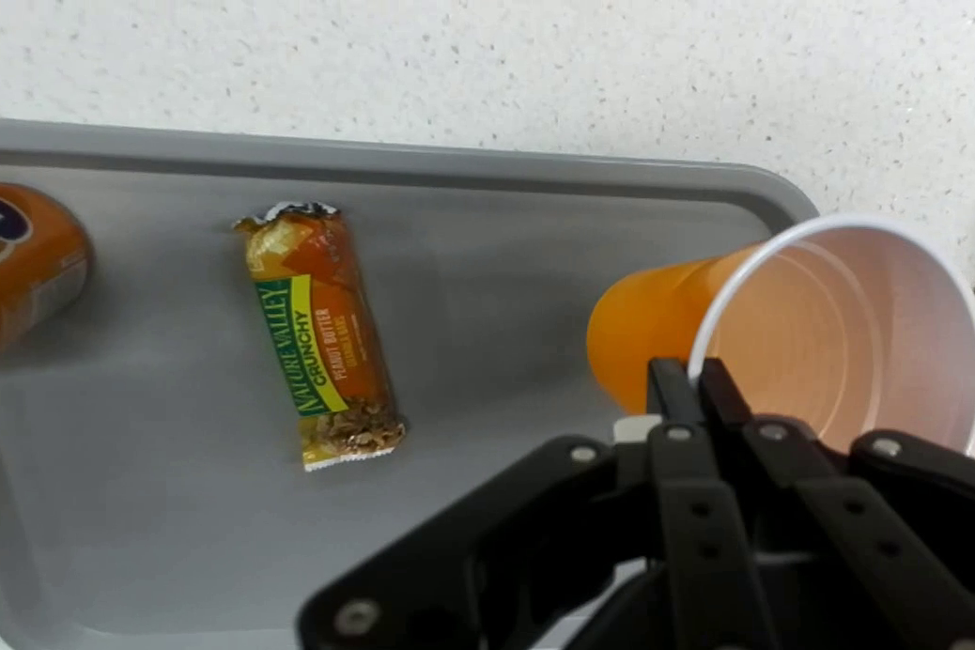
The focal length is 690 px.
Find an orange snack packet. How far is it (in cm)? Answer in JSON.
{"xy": [300, 256], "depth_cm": 28.8}
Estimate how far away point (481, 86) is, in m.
0.292
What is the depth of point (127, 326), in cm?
31.3
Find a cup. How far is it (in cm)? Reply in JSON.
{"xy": [834, 316], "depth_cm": 21.1}
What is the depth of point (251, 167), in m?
0.291
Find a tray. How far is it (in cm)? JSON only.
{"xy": [154, 532], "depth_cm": 35.8}
